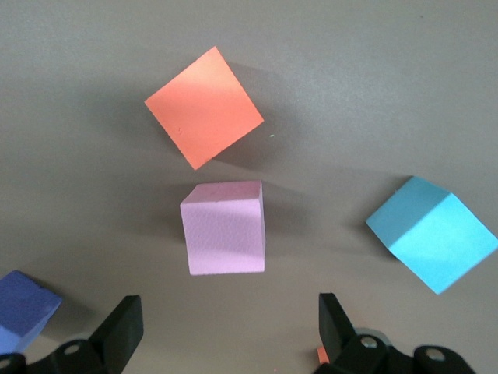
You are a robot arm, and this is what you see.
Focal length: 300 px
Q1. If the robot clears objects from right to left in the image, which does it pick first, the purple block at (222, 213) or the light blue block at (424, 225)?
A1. the light blue block

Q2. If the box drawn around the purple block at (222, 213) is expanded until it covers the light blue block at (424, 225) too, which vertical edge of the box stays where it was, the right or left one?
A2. left

